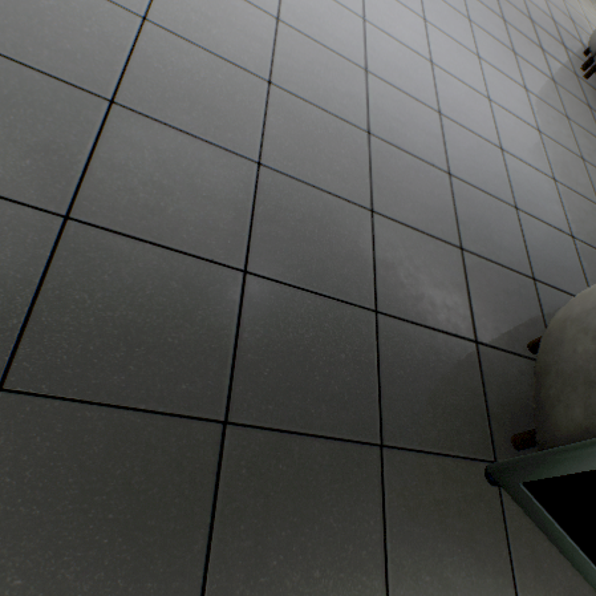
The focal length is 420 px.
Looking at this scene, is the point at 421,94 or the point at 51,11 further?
the point at 421,94

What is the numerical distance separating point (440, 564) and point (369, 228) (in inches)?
49.2

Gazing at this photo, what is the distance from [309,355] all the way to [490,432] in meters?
0.77

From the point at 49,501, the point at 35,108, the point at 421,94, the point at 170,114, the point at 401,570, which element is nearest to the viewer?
the point at 49,501

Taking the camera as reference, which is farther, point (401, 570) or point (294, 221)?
point (294, 221)

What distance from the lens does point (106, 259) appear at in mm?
1239

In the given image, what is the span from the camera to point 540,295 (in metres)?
2.10

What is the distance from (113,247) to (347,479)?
0.94m

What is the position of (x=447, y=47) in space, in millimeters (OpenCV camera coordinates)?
(1050, -1705, 3070)

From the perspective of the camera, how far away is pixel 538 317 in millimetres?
1994

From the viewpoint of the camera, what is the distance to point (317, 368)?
133 centimetres

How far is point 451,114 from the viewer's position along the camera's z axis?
2611mm

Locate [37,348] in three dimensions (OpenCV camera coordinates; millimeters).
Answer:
(-605, 127, 1053)

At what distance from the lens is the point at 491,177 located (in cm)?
247

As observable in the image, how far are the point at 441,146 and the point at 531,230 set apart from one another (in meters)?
0.70

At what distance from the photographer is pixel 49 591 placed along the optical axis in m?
0.82

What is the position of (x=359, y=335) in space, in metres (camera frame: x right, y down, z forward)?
(0.22, 0.14, 1.47)

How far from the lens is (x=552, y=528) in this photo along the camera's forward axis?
1.31m

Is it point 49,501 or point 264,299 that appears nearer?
point 49,501

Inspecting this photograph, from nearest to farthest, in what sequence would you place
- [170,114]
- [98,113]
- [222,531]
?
[222,531] → [98,113] → [170,114]

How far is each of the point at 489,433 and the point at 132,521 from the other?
1226 mm

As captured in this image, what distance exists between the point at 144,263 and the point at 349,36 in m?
1.93

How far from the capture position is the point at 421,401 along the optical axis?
1.44 metres
